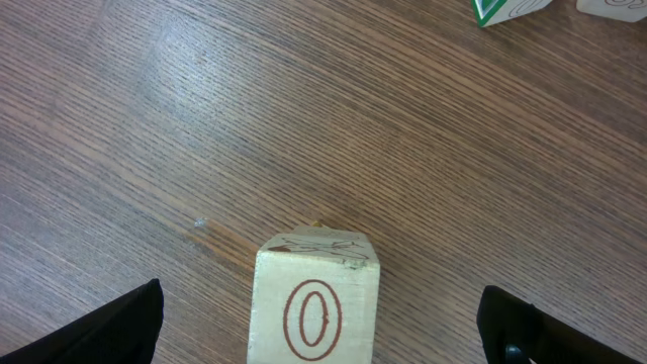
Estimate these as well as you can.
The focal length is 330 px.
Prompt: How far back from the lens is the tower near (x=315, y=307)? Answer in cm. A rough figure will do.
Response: 8

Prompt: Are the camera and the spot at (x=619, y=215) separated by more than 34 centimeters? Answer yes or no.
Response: no

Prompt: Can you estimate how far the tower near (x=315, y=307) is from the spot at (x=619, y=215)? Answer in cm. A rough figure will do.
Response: 17

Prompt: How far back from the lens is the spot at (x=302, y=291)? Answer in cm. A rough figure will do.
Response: 8

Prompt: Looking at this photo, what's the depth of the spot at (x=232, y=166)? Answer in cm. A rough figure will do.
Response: 17

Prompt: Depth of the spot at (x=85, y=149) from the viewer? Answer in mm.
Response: 177

